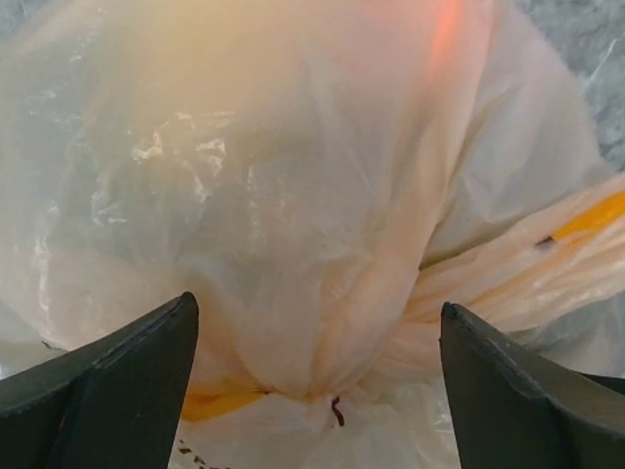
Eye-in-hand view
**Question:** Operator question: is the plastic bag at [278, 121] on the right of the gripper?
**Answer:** no

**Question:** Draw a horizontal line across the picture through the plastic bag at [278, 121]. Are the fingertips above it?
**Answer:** No.

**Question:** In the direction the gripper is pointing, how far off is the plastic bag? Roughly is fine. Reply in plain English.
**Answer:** Something like 6 cm.

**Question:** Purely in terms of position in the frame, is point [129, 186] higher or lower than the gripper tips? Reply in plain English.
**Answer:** Point [129, 186] is higher in the frame.

